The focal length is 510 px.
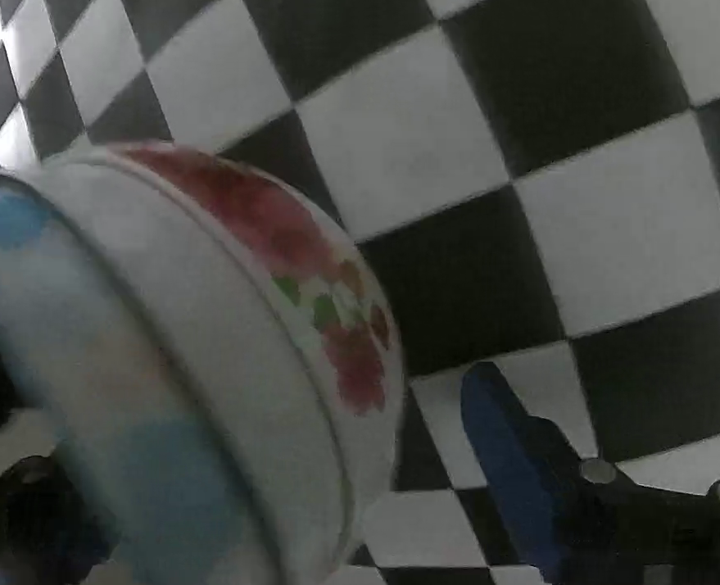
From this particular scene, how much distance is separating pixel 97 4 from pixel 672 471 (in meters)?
0.214

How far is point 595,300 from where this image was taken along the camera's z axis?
95 millimetres

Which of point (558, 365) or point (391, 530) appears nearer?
point (558, 365)

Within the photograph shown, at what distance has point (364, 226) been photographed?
0.113m

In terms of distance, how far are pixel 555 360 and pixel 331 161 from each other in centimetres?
6.7

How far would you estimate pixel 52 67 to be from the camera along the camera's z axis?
149mm

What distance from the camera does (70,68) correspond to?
14.4 centimetres

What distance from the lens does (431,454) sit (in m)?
0.128

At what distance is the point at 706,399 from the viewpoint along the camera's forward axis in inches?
3.50

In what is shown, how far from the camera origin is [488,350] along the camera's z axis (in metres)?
0.110

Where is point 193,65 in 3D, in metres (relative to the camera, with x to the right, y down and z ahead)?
(-0.044, -0.060, 0.119)

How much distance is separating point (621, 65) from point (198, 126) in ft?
0.343

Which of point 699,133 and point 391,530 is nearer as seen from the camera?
point 699,133

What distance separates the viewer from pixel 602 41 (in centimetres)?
7.6

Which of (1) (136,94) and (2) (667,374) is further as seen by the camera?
(1) (136,94)

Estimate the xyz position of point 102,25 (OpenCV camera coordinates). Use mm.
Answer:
(-82, -85, 130)

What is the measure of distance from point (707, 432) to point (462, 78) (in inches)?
3.73
